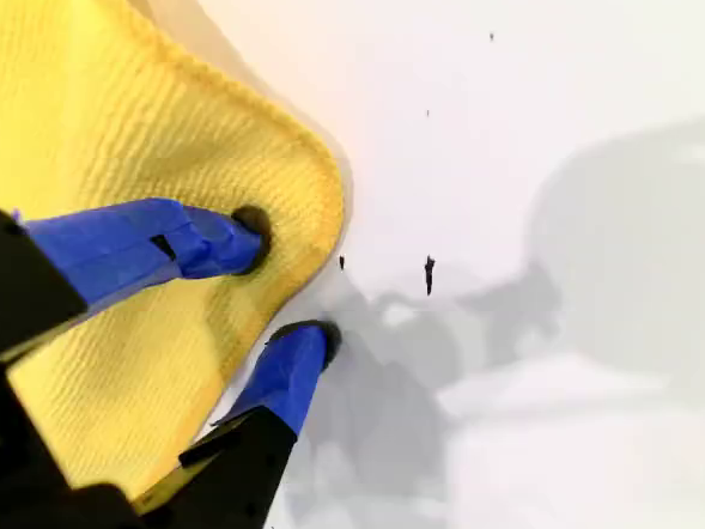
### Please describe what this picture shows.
A gripper with blue-wrapped fingers is positioned at the edge of a yellow cloth on a white surface that has several dark marks and grey shadows.

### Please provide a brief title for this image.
Gripper at a Yellow Cloth's Edge

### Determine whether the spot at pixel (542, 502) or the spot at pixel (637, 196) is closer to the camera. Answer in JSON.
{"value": "spot at pixel (637, 196)"}

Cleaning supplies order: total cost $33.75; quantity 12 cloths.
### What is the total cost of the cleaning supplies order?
The total cost of the order is $33.75.

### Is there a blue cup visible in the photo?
No, there is not.

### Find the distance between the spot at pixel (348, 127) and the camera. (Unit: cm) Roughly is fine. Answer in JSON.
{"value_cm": 15}

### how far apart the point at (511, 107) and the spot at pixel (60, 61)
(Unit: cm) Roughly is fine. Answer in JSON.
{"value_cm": 14}

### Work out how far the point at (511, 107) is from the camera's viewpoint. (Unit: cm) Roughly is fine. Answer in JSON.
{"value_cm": 13}

